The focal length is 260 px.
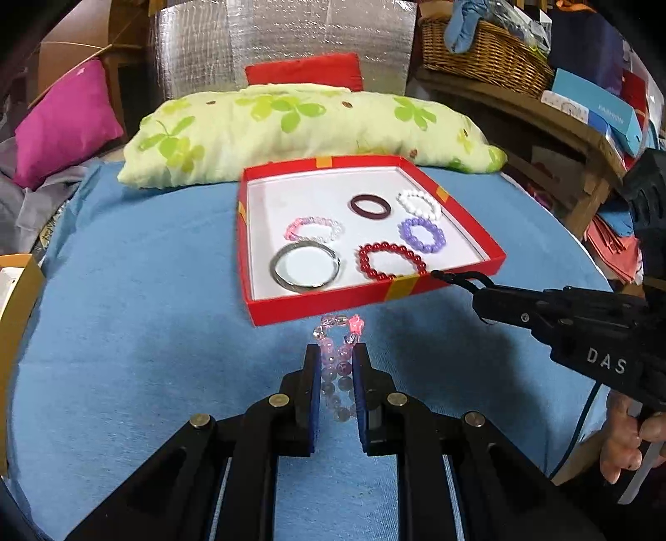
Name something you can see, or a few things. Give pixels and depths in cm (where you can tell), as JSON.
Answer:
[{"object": "wicker basket", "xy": [483, 54]}, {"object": "pale pink bead bracelet", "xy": [338, 357]}, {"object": "green-patterned pillow", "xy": [300, 124], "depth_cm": 34.6}, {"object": "red tray", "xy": [291, 308], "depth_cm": 19.3}]

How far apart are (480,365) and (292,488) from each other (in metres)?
0.173

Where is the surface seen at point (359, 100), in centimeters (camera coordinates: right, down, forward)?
(4.7, -33.2, 36.8)

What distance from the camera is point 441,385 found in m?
0.173

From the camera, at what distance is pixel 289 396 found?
0.274 ft

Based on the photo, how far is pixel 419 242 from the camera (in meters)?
0.263

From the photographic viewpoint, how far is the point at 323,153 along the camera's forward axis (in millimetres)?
386

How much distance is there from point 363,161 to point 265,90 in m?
0.496

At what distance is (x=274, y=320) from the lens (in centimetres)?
20.0

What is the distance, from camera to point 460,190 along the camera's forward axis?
0.404 metres

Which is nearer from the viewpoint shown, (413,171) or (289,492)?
(289,492)

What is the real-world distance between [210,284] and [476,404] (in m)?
0.259

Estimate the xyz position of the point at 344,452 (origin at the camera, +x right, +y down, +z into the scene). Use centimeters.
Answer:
(0.8, 11.0, 14.3)

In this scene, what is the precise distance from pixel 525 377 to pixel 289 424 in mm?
217

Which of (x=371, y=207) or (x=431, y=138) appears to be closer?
(x=371, y=207)

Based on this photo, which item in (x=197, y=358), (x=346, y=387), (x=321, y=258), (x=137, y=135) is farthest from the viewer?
(x=137, y=135)

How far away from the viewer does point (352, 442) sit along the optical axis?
147mm

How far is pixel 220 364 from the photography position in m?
0.176
